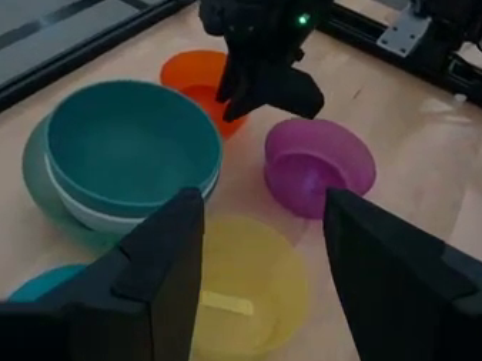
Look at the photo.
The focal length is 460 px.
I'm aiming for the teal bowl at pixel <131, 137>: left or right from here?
left
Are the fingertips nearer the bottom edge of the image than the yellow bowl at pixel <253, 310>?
no
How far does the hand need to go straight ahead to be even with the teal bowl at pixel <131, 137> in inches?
12.8
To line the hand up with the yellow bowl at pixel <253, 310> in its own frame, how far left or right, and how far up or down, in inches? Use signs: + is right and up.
[0.5, -9.0]
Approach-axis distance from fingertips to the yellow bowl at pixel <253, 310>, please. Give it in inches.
8.9
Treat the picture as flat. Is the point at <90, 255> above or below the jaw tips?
below
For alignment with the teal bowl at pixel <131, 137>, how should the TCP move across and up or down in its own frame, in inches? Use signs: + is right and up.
[-4.1, -4.2]
